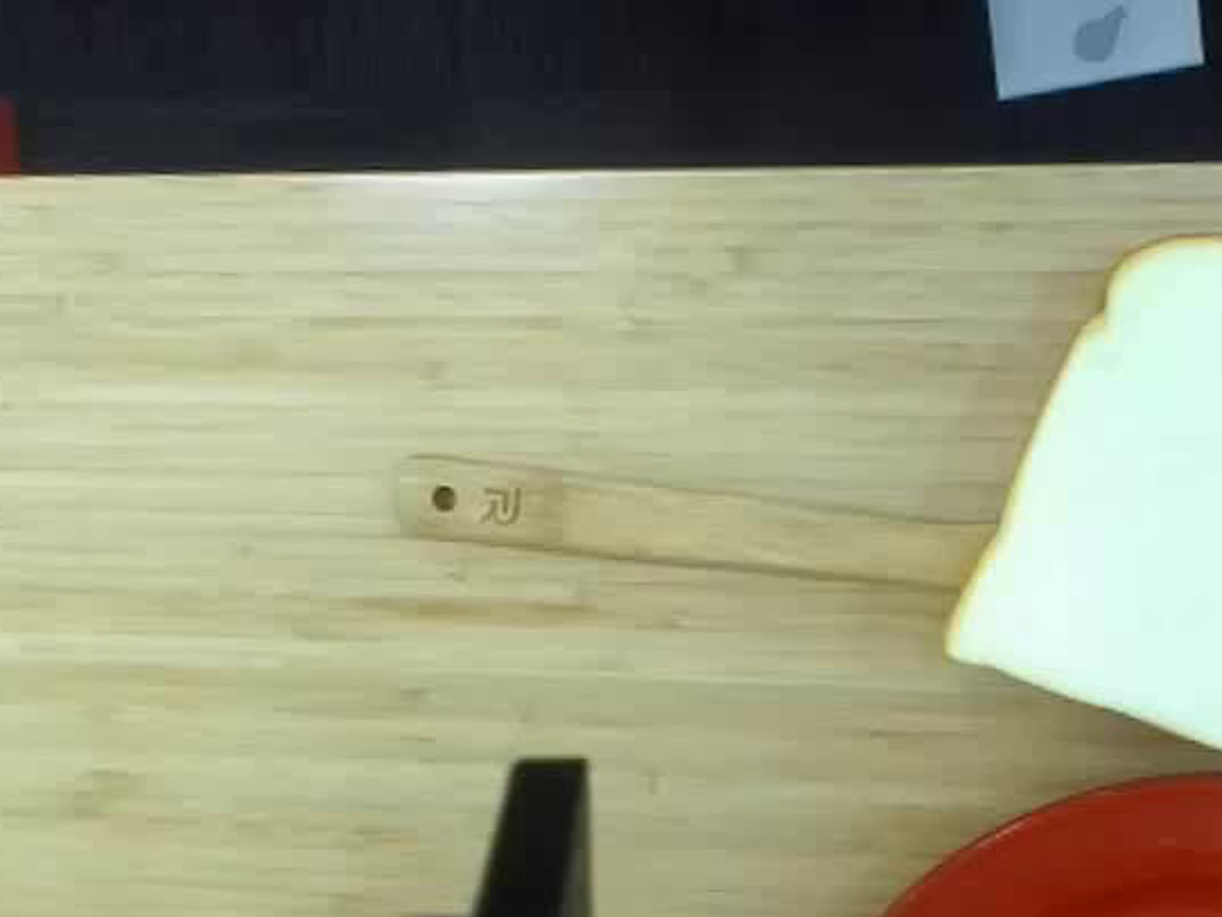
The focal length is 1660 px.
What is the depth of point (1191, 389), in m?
0.461
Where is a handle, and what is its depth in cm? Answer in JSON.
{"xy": [498, 504], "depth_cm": 51.3}
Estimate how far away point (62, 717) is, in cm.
55.6
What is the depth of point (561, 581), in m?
0.517
